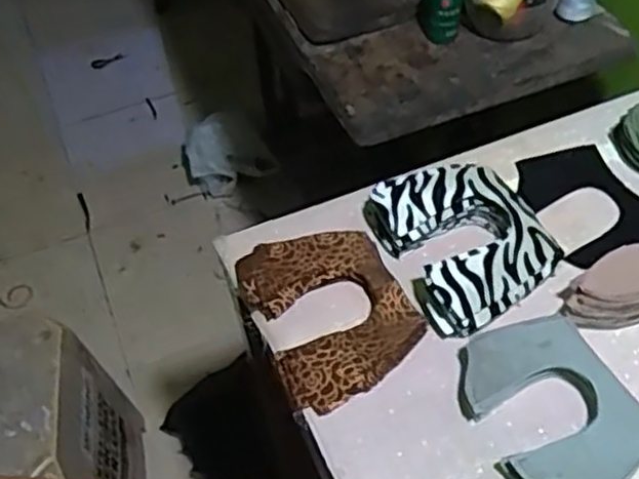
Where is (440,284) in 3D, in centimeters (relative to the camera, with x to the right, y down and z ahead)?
(10.6, 3.9, 64.9)

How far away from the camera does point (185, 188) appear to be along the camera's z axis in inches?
69.00

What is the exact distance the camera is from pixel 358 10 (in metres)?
0.942

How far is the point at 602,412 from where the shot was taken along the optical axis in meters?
0.579

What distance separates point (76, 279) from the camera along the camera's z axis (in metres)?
1.610

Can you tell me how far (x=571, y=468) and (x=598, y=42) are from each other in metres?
0.581

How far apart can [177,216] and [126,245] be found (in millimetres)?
131

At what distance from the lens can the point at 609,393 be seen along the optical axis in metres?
0.593

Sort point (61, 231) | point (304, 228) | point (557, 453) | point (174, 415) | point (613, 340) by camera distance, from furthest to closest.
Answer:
1. point (61, 231)
2. point (174, 415)
3. point (304, 228)
4. point (613, 340)
5. point (557, 453)

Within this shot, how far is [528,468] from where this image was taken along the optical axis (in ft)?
1.823

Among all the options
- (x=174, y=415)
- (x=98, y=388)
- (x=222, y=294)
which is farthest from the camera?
(x=222, y=294)

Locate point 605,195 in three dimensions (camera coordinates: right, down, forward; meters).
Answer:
(0.286, -0.044, 0.742)

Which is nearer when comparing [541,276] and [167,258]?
[541,276]

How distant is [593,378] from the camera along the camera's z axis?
0.604 m

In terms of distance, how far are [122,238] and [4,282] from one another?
261 millimetres

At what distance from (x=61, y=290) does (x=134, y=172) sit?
41.0 centimetres

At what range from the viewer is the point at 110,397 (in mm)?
1214

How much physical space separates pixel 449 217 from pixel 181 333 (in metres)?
0.935

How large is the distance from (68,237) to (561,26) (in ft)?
3.905

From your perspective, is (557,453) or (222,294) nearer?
(557,453)

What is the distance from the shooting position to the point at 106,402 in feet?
3.894

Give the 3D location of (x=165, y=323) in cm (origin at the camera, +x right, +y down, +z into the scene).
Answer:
(-31.7, 17.3, 154.6)

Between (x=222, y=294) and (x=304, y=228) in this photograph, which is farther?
(x=222, y=294)
